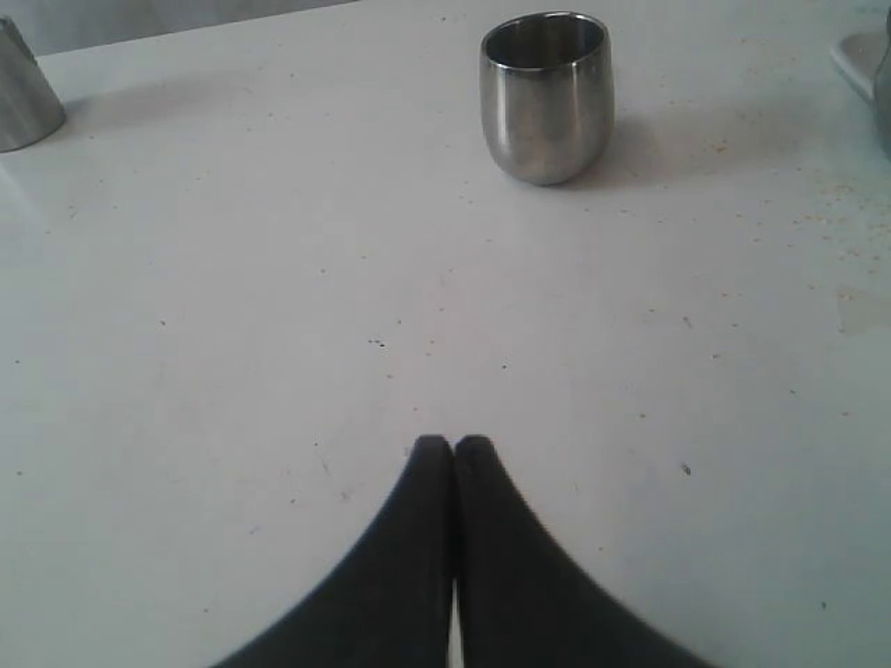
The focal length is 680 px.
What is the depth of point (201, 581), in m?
0.245
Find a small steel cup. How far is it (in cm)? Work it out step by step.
Pixel: (552, 42)
Endpoints: (482, 98), (613, 98)
Size in pixels = 613 - 482 = 131 px
Real size: about 7.1 cm
Distance = focal length * real size / size in pixels = 680 * 7.1 / 131 = 36.9 cm
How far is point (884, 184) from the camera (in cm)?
35.9
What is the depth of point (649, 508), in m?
0.240
